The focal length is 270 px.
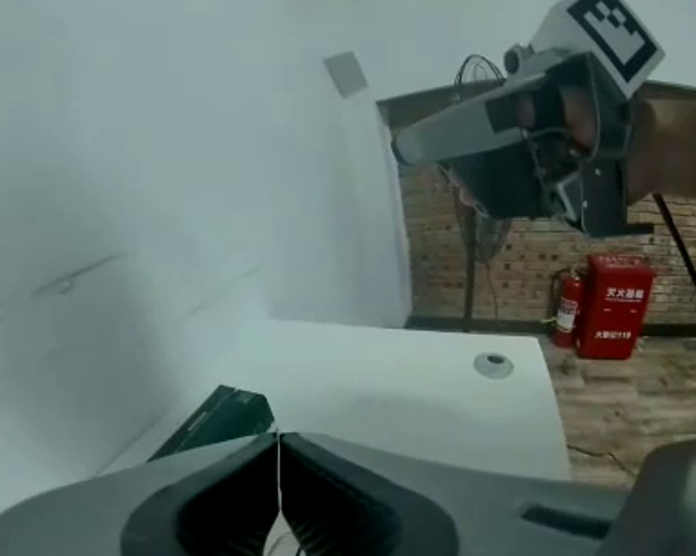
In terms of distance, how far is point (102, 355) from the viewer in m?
0.29

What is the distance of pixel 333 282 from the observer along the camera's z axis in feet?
3.61

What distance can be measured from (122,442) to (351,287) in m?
1.09

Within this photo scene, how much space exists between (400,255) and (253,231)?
115.4cm

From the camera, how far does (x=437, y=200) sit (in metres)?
1.63

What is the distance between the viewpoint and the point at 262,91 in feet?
2.29

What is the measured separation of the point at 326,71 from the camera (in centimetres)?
117.8

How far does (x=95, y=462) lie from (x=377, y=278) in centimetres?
153.0

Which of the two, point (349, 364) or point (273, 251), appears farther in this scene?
point (273, 251)

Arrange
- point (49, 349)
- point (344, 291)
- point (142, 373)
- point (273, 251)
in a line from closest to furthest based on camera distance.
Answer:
point (49, 349)
point (142, 373)
point (273, 251)
point (344, 291)

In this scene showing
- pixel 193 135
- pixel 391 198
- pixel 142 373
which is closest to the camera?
pixel 142 373

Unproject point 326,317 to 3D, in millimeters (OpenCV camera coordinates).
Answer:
(-79, 146, 1023)

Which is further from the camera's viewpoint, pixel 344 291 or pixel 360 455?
pixel 344 291

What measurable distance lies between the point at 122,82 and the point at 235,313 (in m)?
0.51

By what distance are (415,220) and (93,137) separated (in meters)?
1.61

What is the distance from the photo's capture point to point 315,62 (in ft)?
3.50

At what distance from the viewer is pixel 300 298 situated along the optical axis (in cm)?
85.2

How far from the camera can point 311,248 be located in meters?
0.93

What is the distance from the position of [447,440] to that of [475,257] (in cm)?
108.3

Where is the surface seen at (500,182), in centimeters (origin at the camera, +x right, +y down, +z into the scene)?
(10.5, -6.4, 18.1)

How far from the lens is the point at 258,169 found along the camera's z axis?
0.67m

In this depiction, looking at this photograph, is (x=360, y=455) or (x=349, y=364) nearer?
(x=360, y=455)

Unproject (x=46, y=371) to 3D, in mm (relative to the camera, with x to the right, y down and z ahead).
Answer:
(-385, 120, 207)
